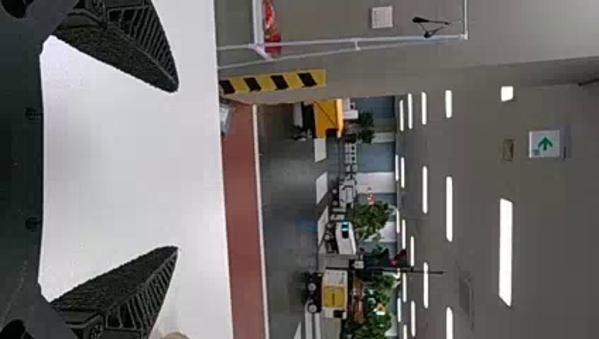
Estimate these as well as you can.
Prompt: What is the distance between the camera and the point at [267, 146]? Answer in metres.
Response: 3.539 metres from the camera.

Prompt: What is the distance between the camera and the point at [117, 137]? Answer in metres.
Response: 0.280 metres from the camera.

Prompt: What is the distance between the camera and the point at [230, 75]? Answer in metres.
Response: 2.064 metres from the camera.

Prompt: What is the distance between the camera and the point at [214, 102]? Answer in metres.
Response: 0.455 metres from the camera.

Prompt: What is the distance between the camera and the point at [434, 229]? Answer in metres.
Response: 7.348 metres from the camera.

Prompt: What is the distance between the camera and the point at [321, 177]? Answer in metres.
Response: 7.516 metres from the camera.

